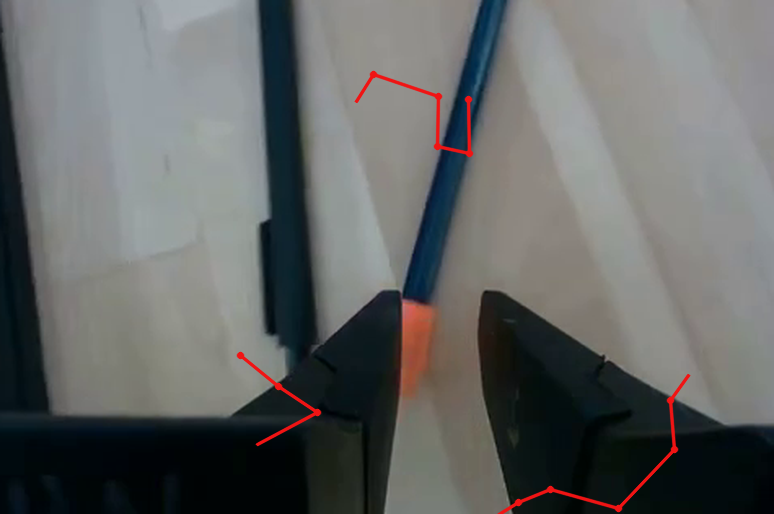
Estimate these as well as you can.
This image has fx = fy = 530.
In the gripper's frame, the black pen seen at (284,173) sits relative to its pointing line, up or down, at 0.8 in up.
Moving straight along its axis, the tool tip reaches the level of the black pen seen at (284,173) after 1.6 in.
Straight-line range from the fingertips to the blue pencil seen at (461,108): 2.3 in.
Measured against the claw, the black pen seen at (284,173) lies left.
